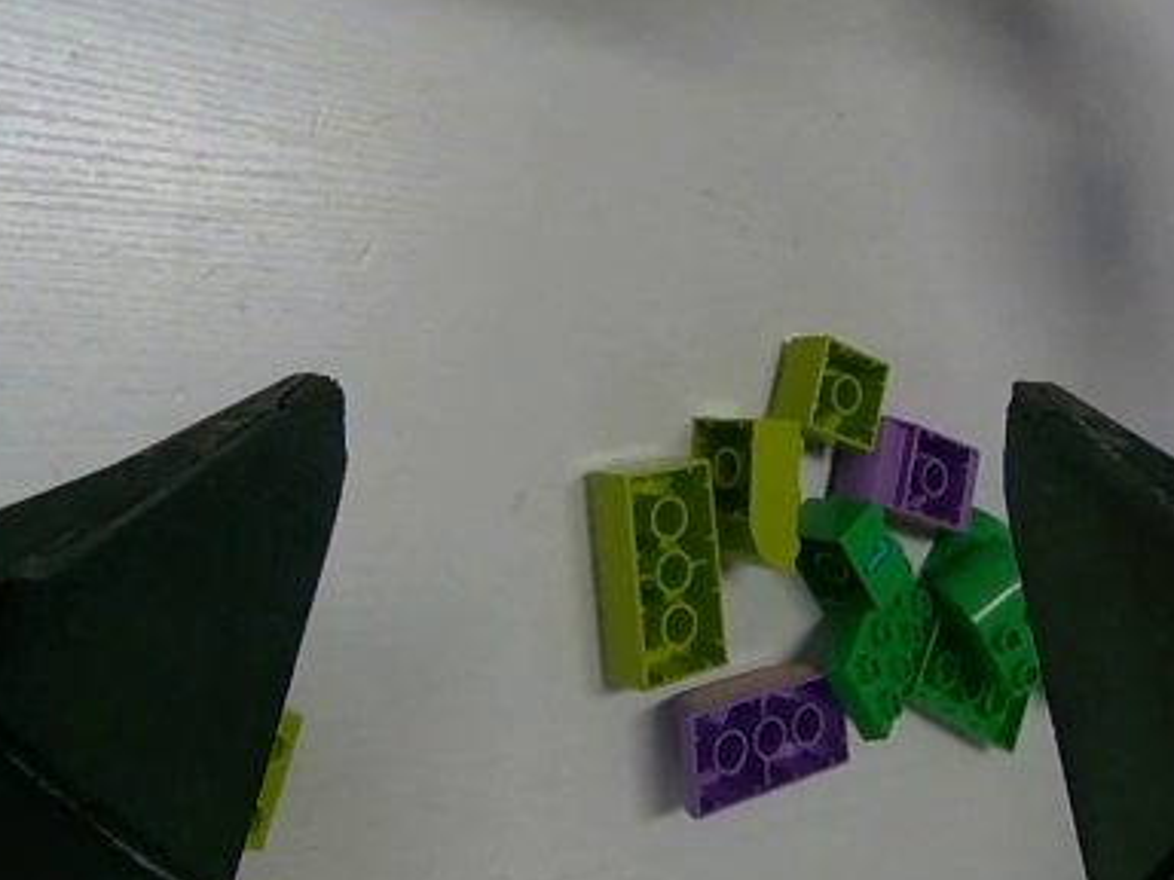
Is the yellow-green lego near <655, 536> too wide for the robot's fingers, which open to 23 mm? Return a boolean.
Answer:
True
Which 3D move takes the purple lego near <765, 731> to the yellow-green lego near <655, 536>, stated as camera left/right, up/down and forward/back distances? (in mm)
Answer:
Left: 34 mm / up: 68 mm / back: 24 mm.
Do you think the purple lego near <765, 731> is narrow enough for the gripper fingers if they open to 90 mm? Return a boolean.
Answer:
True
